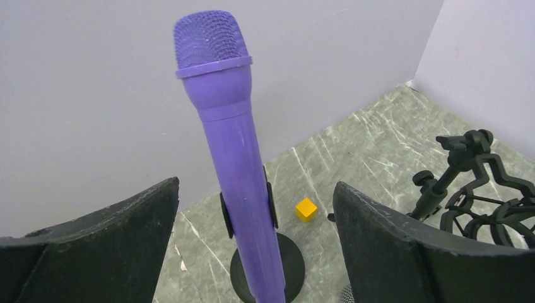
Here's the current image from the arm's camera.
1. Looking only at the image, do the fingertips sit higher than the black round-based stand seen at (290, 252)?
Yes.
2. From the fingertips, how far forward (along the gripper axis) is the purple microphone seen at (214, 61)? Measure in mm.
Roughly 53 mm ahead of the tips.
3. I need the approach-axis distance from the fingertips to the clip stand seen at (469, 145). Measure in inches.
The clip stand seen at (469, 145) is 2.5 in ahead.
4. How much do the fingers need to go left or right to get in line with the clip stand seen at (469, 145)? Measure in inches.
I'd say 6.6 in right.
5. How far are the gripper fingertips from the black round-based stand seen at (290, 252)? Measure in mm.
Around 290 mm to the black round-based stand seen at (290, 252).
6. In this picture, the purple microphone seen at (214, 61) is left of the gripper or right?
The answer is left.
